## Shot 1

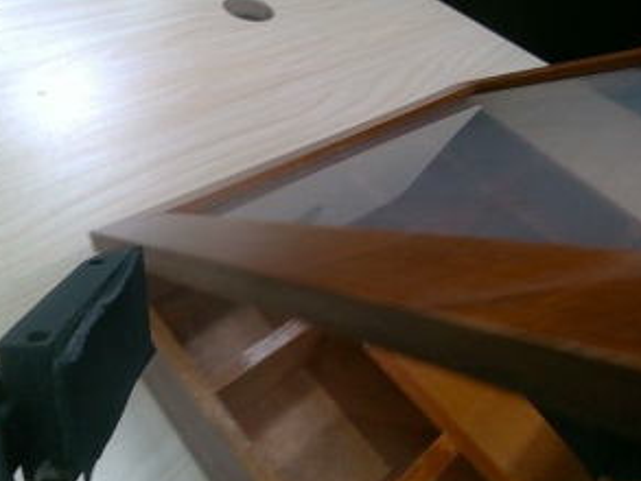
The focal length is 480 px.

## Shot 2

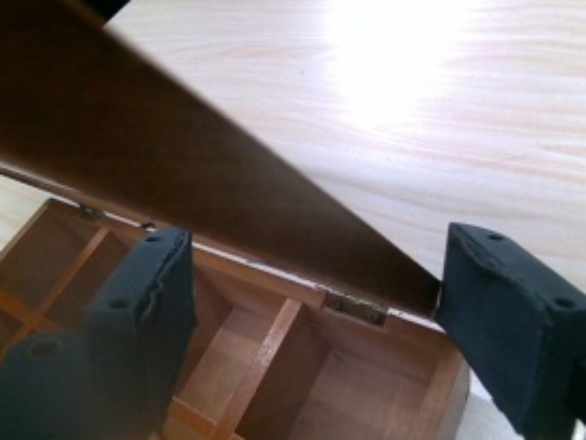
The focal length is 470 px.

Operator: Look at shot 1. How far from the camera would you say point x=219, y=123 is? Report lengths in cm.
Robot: Measured from the camera, point x=219, y=123 is 32.6 centimeters away.
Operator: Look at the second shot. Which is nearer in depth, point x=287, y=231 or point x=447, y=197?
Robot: Of point x=287, y=231 and point x=447, y=197, the one in front from the camera's view is point x=287, y=231.
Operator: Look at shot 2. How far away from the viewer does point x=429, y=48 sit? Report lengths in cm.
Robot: From the look of it, point x=429, y=48 is 34.5 centimeters from the camera.
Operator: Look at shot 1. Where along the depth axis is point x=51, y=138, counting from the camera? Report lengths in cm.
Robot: Along the camera's viewing axis, point x=51, y=138 is 27.6 centimeters out.
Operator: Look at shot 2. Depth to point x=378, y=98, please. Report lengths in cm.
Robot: Along the camera's viewing axis, point x=378, y=98 is 33.0 centimeters out.
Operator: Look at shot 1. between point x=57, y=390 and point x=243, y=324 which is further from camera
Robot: When point x=57, y=390 and point x=243, y=324 are compared by camera distance, the farther is point x=243, y=324.
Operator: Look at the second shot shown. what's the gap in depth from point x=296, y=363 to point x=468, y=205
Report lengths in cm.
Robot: The front-to-back separation from point x=296, y=363 back to point x=468, y=205 is 6.0 centimeters.
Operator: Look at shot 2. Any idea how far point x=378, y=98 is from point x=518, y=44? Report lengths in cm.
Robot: The distance from point x=378, y=98 to point x=518, y=44 is 9.8 centimeters.
